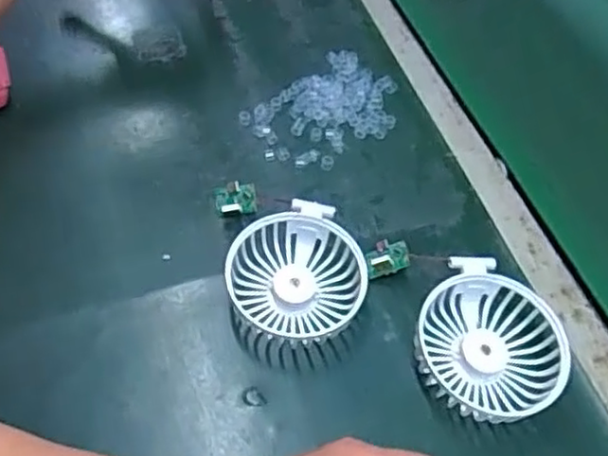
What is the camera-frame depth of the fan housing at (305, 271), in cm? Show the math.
Edge pixels: (224, 270), (368, 270)
True size across the view: about 9.7 cm
Apparent size = 368 - 224 = 144 px
Focal length: about 660 px
Depth = focal length * true size / apparent size = 660 * 9.7 / 144 = 44.5 cm
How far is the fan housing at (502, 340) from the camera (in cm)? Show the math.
Edge pixels: (491, 257), (491, 423)
True size across the view: about 10.5 cm
Apparent size = 423 - 257 = 166 px
Depth = focal length * true size / apparent size = 660 * 10.5 / 166 = 41.7 cm
